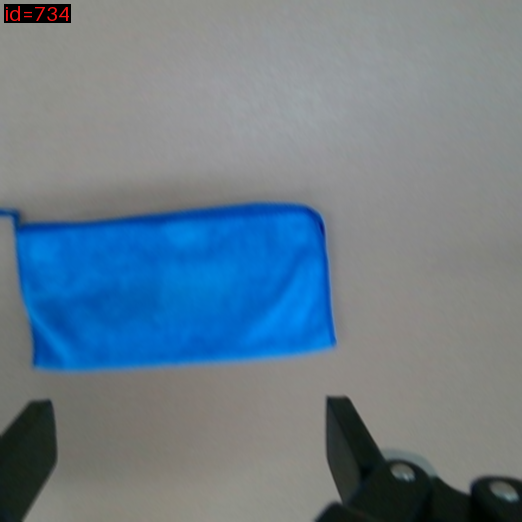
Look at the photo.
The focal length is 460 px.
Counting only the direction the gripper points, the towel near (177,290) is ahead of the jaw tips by 277 mm.
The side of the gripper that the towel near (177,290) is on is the left.
